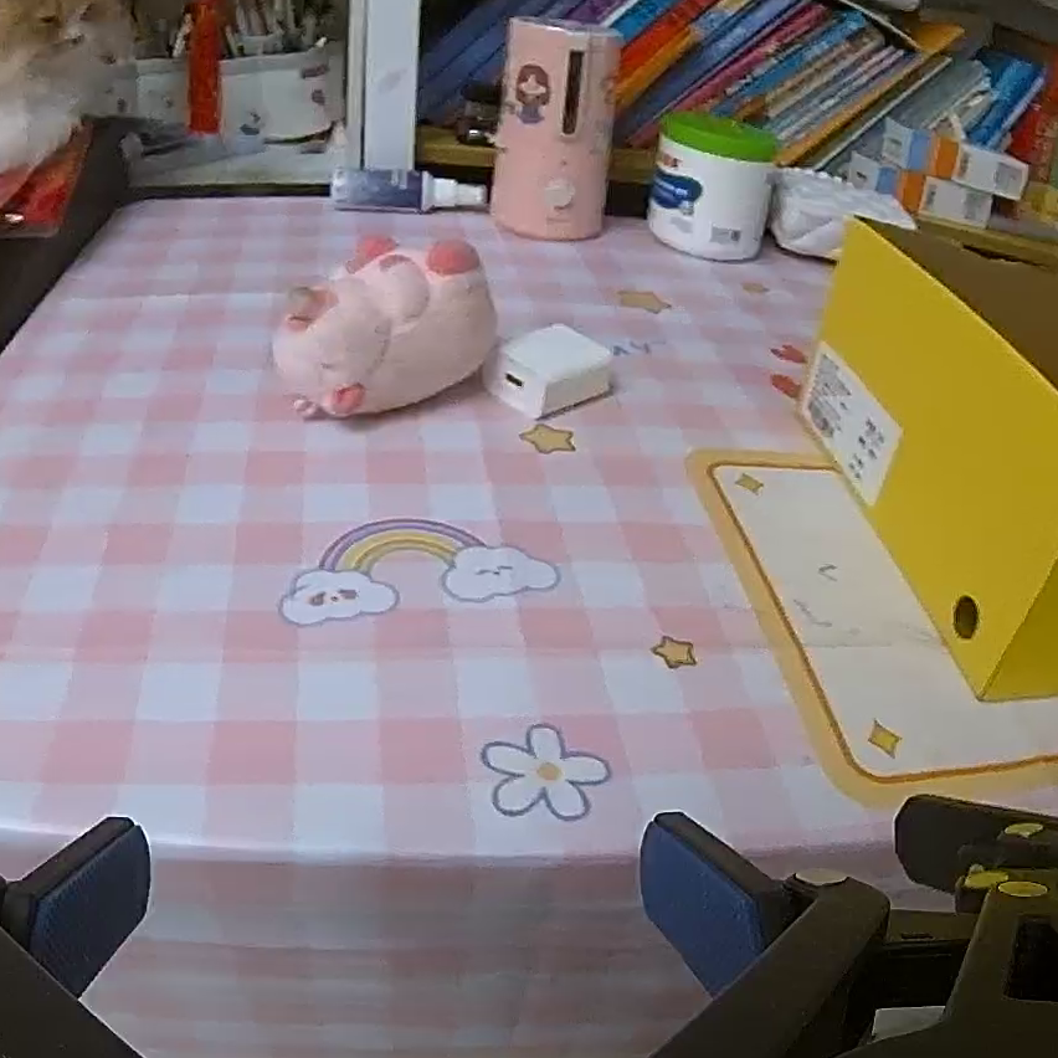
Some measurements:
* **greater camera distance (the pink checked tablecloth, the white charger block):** the white charger block
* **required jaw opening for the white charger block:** 0.062 m
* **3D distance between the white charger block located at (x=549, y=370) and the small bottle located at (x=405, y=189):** 0.309 m
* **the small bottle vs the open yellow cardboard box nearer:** the open yellow cardboard box
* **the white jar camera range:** 0.595 m
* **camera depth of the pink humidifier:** 0.579 m
